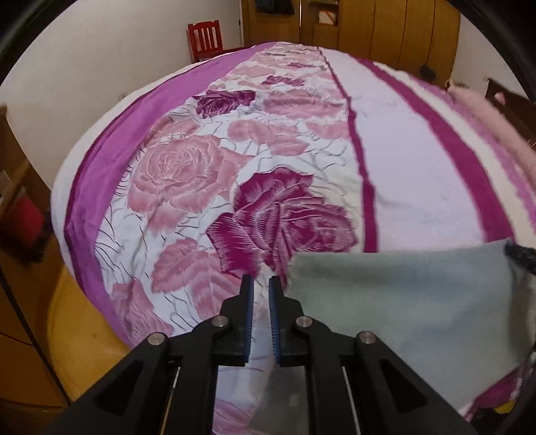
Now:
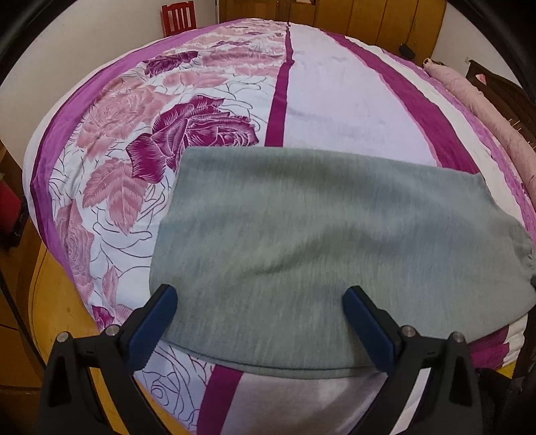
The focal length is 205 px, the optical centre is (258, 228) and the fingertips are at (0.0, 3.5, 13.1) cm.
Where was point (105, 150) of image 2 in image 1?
[174, 225]
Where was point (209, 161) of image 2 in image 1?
[319, 270]
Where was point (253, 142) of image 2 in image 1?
[354, 243]
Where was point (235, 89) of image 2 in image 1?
[322, 163]
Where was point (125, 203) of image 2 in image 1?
[216, 302]
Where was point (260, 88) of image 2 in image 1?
[345, 163]
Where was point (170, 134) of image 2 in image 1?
[259, 218]
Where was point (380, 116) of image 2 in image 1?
[442, 189]
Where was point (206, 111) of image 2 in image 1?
[298, 194]
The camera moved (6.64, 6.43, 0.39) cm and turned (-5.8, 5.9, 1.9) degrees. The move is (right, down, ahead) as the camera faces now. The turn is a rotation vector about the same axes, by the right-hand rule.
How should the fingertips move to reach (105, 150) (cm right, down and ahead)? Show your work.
In image 1: (174, 225)
Lens distortion: too large to triangulate
Estimated depth: about 15.7 cm
Right of the camera: about -15.8 cm
Down from the camera: about -8.1 cm
From the fingertips = (right, down, depth) - fingertips = (-15.8, -8.1, 15.7) - (0.0, 3.5, 13.1) = (-15.8, -11.6, 2.6) cm
Would closing now pinch that exact spot? no
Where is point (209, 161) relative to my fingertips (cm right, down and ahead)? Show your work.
In image 1: (319, 270)
Lens distortion: small
Corrected for the turn = (319, 270) rotated by (5.8, -5.9, -1.9) degrees = (297, 246)
Parallax in x = 297 - 209 = 88 px
Pixels from centre = 297 - 258 = 39 px
Depth = (focal length * move right - pixels from centre * move ahead) / parallax = (205 * 6.64 - 39 * 0.39) / 88 = (1361.2 - 15.21) / 88 = 1345.99 / 88 = 15.3 cm
Right of the camera: about -3.8 cm
Down from the camera: about -5.3 cm
From the fingertips = (right, down, depth) - fingertips = (-3.8, -5.3, 15.3) - (0.0, 3.5, 13.1) = (-3.8, -8.8, 2.2) cm
Would closing now pinch that exact spot? no
